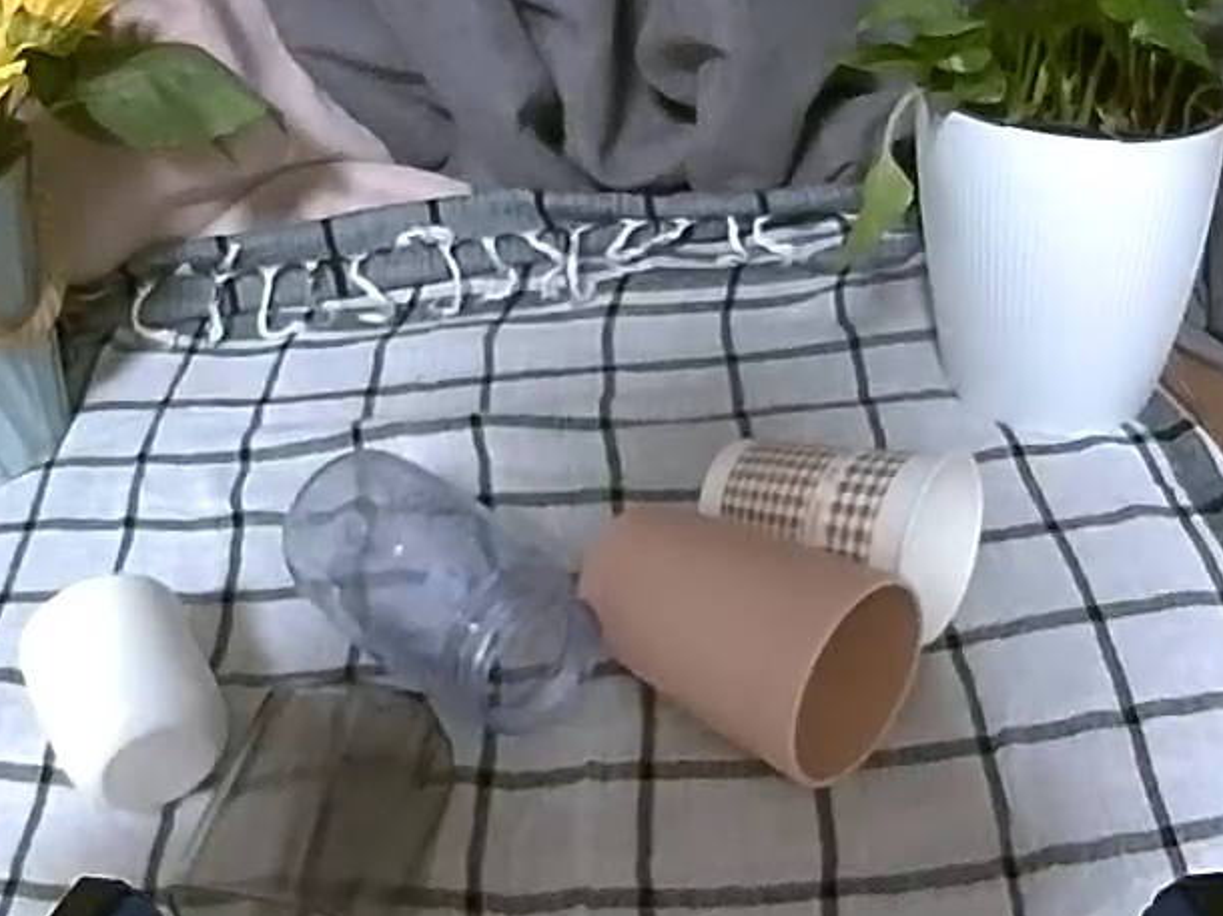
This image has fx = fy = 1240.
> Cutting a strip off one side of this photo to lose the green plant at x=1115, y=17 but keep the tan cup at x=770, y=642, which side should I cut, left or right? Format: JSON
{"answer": "right"}
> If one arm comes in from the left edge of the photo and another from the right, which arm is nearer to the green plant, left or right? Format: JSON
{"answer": "right"}
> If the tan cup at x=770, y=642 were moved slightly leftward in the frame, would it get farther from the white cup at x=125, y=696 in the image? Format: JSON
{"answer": "no"}
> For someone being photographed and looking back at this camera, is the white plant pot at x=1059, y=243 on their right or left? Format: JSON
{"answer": "left"}
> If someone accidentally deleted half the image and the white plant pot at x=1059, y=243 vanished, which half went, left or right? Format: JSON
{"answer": "right"}
